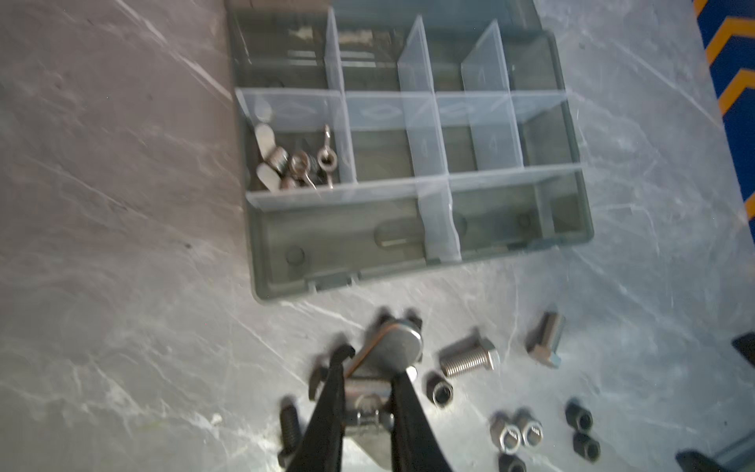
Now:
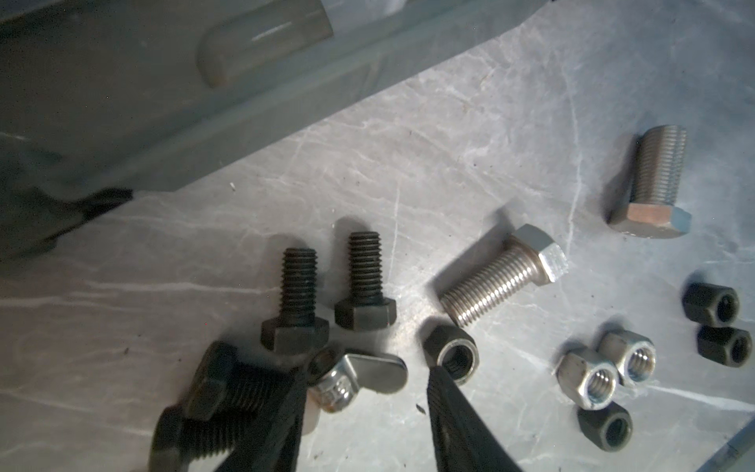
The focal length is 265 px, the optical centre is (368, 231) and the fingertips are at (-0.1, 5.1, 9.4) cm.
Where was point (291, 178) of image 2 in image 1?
[392, 284]
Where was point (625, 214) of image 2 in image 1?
[533, 349]
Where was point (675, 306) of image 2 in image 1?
[561, 413]
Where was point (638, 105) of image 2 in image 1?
[548, 298]
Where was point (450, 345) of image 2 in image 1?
[439, 385]
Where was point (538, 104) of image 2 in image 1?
[501, 284]
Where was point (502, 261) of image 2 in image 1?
[472, 351]
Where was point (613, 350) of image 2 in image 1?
[521, 424]
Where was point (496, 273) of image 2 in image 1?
[468, 356]
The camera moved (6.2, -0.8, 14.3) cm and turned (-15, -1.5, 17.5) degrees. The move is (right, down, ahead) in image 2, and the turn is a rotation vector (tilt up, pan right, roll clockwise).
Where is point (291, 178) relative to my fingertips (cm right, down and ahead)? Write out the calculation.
Same point in image 1: (392, 284)
Lens distortion: small
With the camera's turn undone = (392, 284) rotated by (15, 1.5, -17.5) degrees = (403, 204)
Shift in x = 403 − 291 = 112 px
Pixels from centre = 403 − 368 = 35 px
Depth = (focal length × move right − pixels from centre × move ahead) / shift = (265 × 6.2 − 35 × 14.3) / 112 = (1643 − 500.5) / 112 = 1142.5 / 112 = 10.2 cm
Right of the camera ≈ -2.9 cm
Down from the camera ≈ -1.9 cm
From the fingertips = (right, down, depth) − fingertips = (-2.9, -1.9, 10.2) − (-0.1, 5.1, 9.4) = (-2.8, -7.0, 0.8) cm
Would the fingertips close on that exact spot? no
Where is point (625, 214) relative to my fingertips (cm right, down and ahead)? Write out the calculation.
Same point in image 1: (533, 349)
Lens distortion: small
With the camera's turn undone = (533, 349) rotated by (15, 1.5, -17.5) degrees = (550, 223)
Shift in x = 550 − 625 = -75 px
Pixels from centre = 550 − 368 = 182 px
Depth = (focal length × move right − pixels from centre × move ahead) / shift = (265 × 6.2 − 182 × 14.3) / (-75) = (1643 − 2602.6) / (-75) = -959.6 / (-75) = 12.8 cm
Right of the camera = (x − centre x) × depth / focal length = (625 − 368) × 12.8 / 265 = 12.4 cm
Down from the camera = (y − centre y) × depth / focal length = (214 − 231) × 12.8 / 265 = -0.8 cm
From the fingertips = (right, down, depth) − fingertips = (12.4, -0.8, 12.8) − (-0.1, 5.1, 9.4) = (12.5, -5.9, 3.4) cm
Would the fingertips close on that exact spot? no
